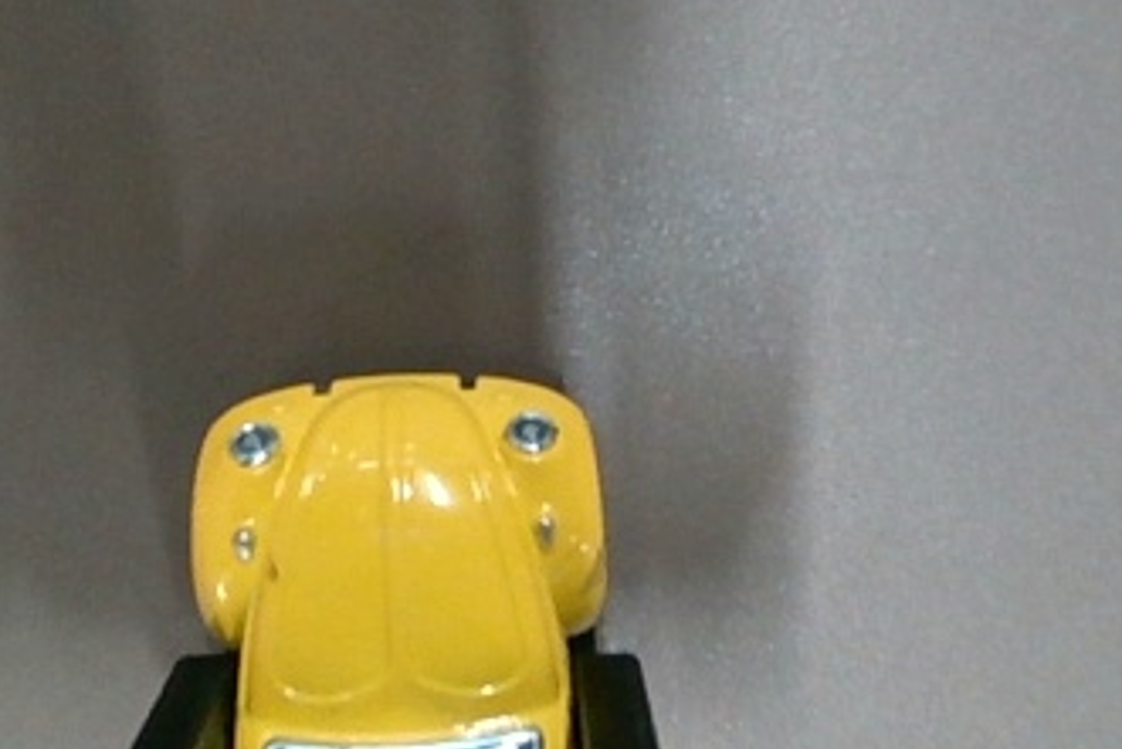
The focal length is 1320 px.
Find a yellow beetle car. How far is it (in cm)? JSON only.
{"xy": [401, 557], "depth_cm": 13.5}
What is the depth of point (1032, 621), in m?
0.173
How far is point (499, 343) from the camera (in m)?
0.166
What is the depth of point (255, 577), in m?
0.141
